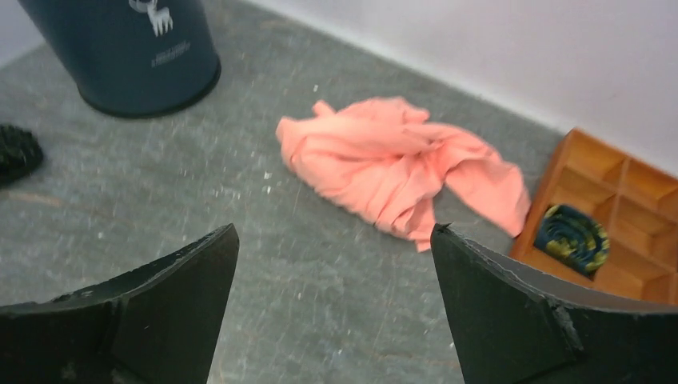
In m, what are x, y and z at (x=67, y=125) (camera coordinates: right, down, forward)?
(-0.414, -0.104, 0.525)

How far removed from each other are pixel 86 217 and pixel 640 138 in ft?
2.828

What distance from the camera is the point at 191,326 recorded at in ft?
0.337

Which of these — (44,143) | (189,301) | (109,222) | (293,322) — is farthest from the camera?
(44,143)

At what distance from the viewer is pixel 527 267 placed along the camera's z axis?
9.7 centimetres

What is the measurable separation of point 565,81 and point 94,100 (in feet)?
2.479

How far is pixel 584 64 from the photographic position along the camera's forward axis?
0.540 meters

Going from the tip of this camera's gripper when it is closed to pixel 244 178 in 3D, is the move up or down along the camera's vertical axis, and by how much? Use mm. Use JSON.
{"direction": "up", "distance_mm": 39}

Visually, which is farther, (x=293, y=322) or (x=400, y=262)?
(x=400, y=262)

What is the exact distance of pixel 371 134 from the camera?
1.489ft

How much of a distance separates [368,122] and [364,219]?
129mm

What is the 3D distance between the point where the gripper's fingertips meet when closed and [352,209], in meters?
0.313

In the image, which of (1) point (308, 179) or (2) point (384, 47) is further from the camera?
(2) point (384, 47)

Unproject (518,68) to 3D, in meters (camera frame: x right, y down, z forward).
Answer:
(0.313, -0.216, 0.593)

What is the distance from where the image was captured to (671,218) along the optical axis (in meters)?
0.475

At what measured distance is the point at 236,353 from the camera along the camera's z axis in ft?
1.254

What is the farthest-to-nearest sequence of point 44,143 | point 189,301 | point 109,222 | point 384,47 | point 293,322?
point 384,47
point 44,143
point 109,222
point 293,322
point 189,301

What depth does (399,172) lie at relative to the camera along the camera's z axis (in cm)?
46.0

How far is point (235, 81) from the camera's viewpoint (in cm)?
60.5

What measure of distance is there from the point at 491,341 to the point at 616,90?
63.7 cm

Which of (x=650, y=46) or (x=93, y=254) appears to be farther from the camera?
(x=650, y=46)

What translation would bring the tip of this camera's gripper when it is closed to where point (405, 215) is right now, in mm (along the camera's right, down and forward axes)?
(88, 12, 288)

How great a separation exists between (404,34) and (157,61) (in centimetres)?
43.1

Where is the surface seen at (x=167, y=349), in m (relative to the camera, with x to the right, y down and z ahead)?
(-0.044, 0.040, 0.089)

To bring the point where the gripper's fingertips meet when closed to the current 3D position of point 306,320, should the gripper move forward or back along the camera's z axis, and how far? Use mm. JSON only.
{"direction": "forward", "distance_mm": 257}

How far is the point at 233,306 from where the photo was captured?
40.8 centimetres

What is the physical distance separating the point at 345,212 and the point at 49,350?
0.436m
